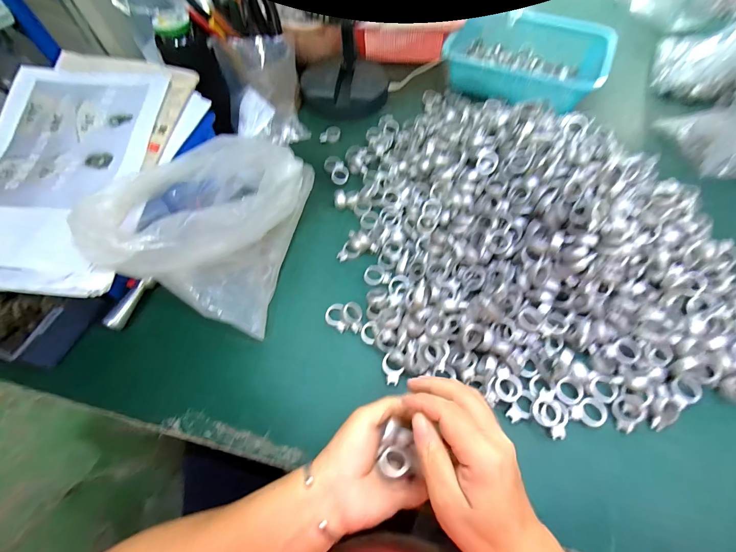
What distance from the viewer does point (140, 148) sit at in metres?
0.411

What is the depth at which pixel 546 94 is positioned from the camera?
0.574m

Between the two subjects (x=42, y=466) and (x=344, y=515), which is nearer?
(x=344, y=515)

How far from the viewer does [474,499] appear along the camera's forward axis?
8.31 inches

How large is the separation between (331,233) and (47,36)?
5.949 feet

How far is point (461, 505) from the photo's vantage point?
213mm

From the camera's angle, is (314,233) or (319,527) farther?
(314,233)

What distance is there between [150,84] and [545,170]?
521 mm

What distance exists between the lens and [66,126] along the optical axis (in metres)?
0.419

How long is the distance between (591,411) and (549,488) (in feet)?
0.285

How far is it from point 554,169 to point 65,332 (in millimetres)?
614

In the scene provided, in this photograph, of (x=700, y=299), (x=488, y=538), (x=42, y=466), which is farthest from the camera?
(x=42, y=466)

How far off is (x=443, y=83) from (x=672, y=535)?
0.689 m

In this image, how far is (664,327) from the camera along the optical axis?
362 millimetres

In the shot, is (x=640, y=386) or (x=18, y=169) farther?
(x=18, y=169)

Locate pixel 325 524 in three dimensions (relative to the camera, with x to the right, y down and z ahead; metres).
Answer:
(-0.032, 0.184, 0.244)

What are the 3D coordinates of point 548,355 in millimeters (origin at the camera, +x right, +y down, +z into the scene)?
(193, 86, 352)

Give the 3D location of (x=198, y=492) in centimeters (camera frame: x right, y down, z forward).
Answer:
(-23.8, 30.4, 46.1)

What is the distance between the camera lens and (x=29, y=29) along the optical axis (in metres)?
1.288

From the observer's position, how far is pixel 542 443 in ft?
1.083

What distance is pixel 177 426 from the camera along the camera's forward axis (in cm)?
35.0

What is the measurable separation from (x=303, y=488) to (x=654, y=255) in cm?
44.5

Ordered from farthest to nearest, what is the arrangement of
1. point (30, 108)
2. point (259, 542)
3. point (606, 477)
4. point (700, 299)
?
1. point (30, 108)
2. point (700, 299)
3. point (606, 477)
4. point (259, 542)
